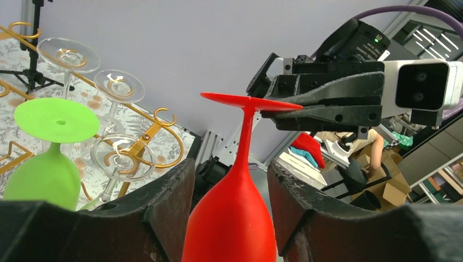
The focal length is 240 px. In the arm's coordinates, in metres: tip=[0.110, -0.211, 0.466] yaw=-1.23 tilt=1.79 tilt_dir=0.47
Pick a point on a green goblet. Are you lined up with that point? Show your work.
Green goblet: at (55, 119)
Where the gripper would land if it went straight down: (160, 251)
Offset right in the picture ≈ -0.149 m
Offset up in the picture ≈ 0.104 m
Picture right, in the arm's axes = (cos(yaw), sin(yaw)) = (cos(-1.23), sin(-1.23)) = (0.334, -0.942)
Picture up, in the arm's axes = (-sin(yaw), cos(yaw)) = (0.942, 0.334)
Move = offset right × picture right + offset up × picture up = -0.149 × (0.334, -0.942) + 0.104 × (0.942, 0.334) = (0.048, 0.175) m
Goal = tip + move = (0.110, -0.211) + (0.048, 0.175) = (0.158, -0.036) m
Length of the move = √(0.048² + 0.175²) = 0.181 m
Lined up (within 0.02 m)? 0.181 ≥ 0.02, so no
